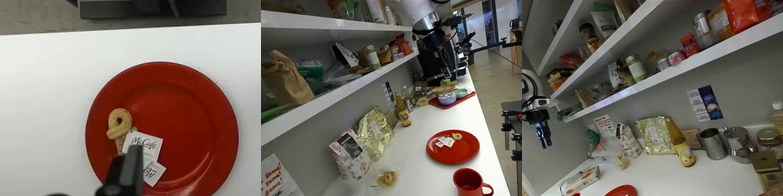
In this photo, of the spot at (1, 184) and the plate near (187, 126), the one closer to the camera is the plate near (187, 126).
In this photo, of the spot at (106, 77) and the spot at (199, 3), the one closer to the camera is the spot at (106, 77).
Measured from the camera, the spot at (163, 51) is 563 millimeters away.
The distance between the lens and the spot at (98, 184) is 603 millimeters.
